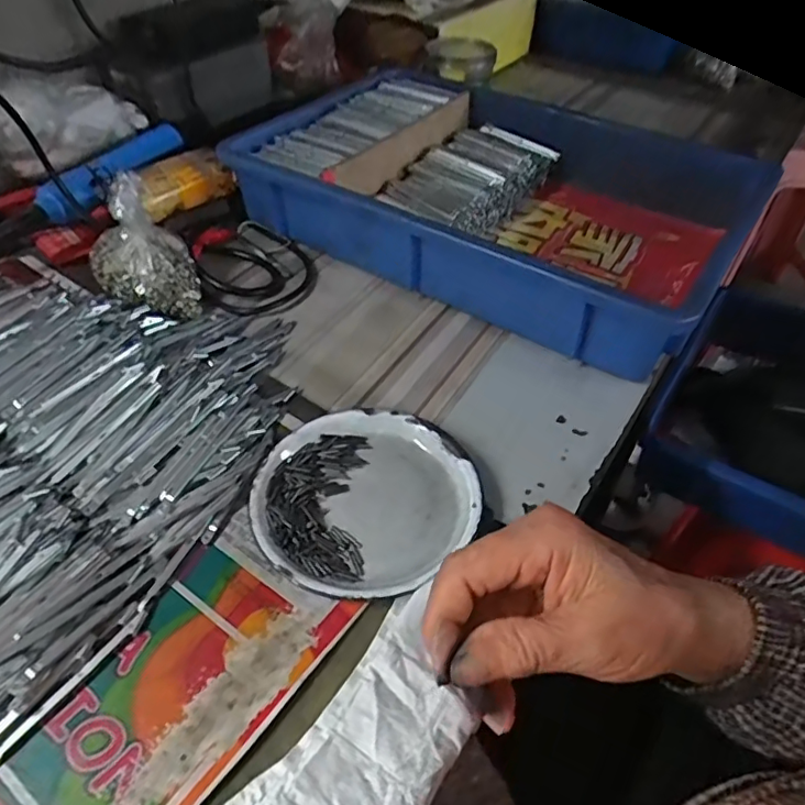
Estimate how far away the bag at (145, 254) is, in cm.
49.8
